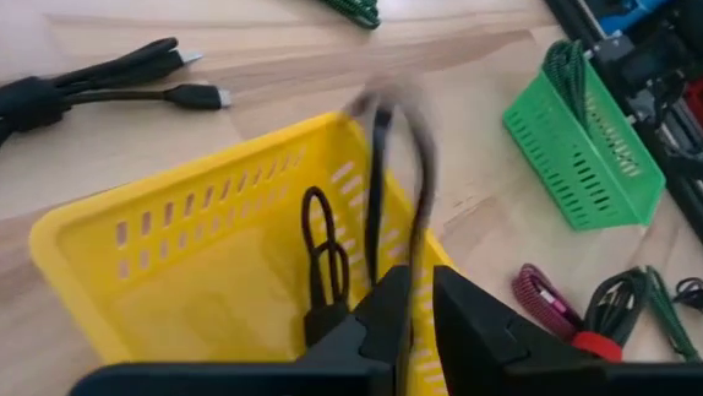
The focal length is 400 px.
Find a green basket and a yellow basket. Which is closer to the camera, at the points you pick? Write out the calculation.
Green basket: at (595, 166), depth ~ 31.1 cm
Yellow basket: at (170, 256), depth ~ 14.7 cm
Compare the depths: 14.7 < 31.1
Closer: yellow basket
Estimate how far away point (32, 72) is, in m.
0.156
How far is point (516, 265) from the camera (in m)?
0.288
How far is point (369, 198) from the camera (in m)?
0.169
